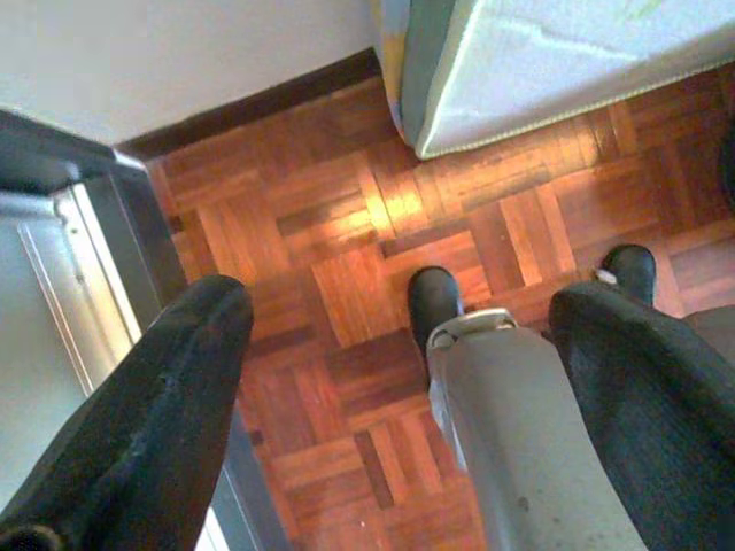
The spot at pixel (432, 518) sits sixty-nine centimetres from the camera.
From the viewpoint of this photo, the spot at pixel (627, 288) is sixty-four centimetres away.
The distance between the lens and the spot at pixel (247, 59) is forty-eight centimetres.
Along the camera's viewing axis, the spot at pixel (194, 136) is sixty-three centimetres out.
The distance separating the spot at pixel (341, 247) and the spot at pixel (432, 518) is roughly forty-two centimetres.
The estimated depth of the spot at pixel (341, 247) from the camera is sixty-five centimetres.
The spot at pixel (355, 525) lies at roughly seventy centimetres from the camera.
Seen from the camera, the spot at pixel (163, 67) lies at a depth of forty-four centimetres.
